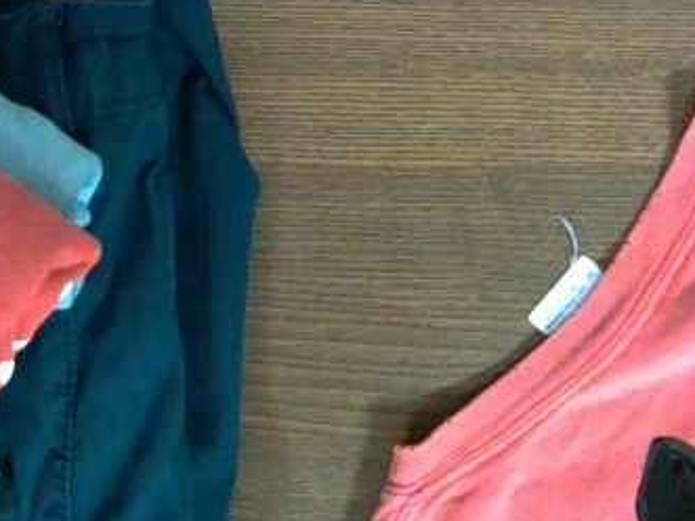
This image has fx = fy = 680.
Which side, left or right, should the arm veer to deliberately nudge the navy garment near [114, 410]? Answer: Left
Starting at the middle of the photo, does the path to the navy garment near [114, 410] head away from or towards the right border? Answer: Away from
